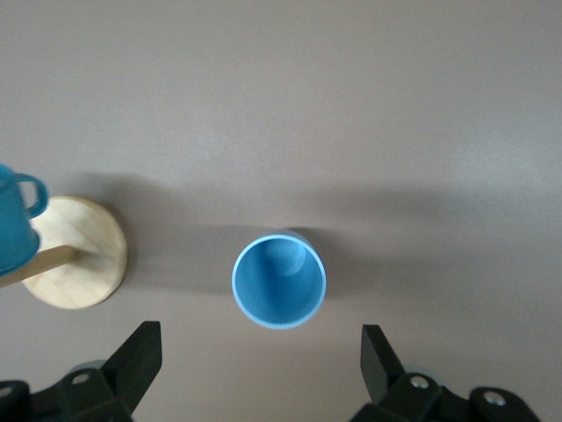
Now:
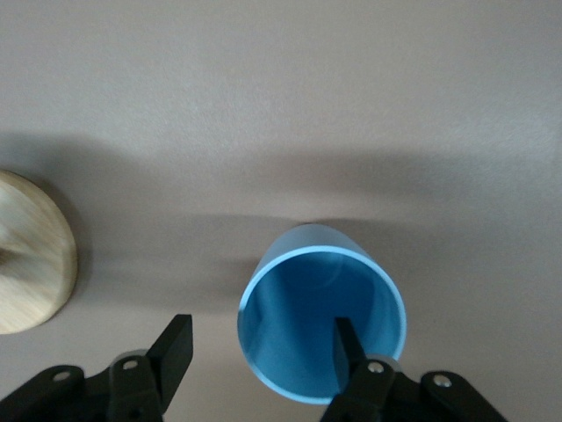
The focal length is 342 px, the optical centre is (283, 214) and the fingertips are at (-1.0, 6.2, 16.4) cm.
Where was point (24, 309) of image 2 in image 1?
[90, 290]
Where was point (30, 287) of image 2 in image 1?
[96, 274]
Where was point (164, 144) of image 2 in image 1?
[187, 179]
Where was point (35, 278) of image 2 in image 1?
[100, 269]
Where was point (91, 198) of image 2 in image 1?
[139, 215]
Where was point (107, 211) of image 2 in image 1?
[149, 223]
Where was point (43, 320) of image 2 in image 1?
[102, 299]
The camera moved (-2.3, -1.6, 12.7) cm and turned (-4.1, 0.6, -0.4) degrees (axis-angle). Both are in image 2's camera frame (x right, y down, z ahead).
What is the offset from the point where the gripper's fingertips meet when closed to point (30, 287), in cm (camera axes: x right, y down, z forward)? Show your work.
Match in image 1: (96, 274)
Lens distortion: small
Corrected for the turn = (96, 274) rotated by (4.1, -0.6, 0.4) degrees = (93, 248)
Parallax in x = 93 - 30 = 63 px
Pixels from centre = 93 - 283 = -190 px
Depth = (focal length * move right - pixels from centre * move ahead) / parallax = (342 * (-2.3) - (-190) * 12.7) / 63 = (-786.6 - (-2413)) / 63 = 1626.4 / 63 = 25.8 cm
Right of the camera: about -19.4 cm
Down from the camera: about 5.5 cm
Offset = (right, down, depth) - fingertips = (-19.4, 5.5, 25.8) - (-1.0, 6.2, 16.4) = (-18.4, -0.7, 9.4) cm
Between the fingers? no
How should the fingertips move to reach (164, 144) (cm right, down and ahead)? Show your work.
Match in image 1: (187, 179)
Lens distortion: small, but there's too little parallax to triangulate reliably
Depth by eye: about 24.5 cm
Right of the camera = (x - centre x) * depth / focal length = (164 - 283) * 24.5 / 342 = -8.5 cm
Down from the camera = (y - centre y) * depth / focal length = (144 - 214) * 24.5 / 342 = -5.0 cm
Offset = (right, down, depth) - fingertips = (-8.5, -5.0, 24.5) - (-1.0, 6.2, 16.4) = (-7.5, -11.2, 8.1) cm
Between the fingers? no
